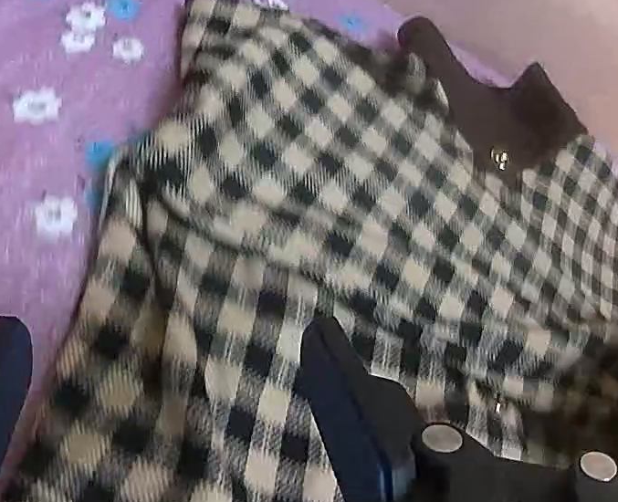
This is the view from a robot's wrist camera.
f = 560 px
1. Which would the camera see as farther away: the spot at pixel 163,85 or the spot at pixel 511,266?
It would be the spot at pixel 511,266.
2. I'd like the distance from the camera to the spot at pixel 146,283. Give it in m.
It's about 0.224 m away.
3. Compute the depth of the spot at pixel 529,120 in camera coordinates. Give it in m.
Depth: 0.435 m.
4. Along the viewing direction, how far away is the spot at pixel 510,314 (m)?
That's 0.321 m.
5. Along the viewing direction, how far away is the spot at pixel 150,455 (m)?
Estimated at 0.188 m.
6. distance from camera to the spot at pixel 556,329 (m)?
I'd estimate 0.323 m.
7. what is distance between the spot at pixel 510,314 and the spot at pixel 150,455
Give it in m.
About 0.223 m.
